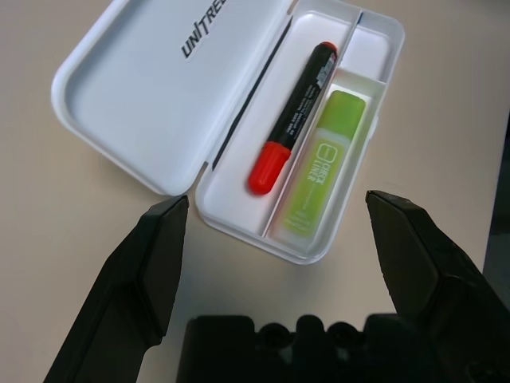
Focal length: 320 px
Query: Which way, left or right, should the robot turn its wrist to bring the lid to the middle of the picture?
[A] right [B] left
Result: B
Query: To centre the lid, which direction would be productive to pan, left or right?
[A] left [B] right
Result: A
